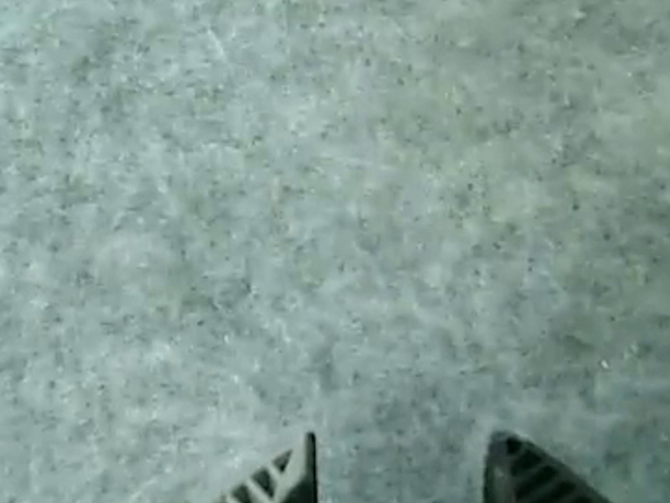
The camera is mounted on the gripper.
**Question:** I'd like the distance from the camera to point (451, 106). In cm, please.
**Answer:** The camera is 17.0 centimeters from point (451, 106).

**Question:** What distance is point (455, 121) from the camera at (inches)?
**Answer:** Point (455, 121) sits about 6.7 inches away.

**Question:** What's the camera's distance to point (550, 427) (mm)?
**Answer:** About 145 millimeters.

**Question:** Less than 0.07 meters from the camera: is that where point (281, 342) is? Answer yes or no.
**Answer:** No

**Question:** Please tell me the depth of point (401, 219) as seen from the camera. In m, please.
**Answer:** Estimated at 0.164 meters.

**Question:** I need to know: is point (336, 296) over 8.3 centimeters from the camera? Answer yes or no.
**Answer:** Yes

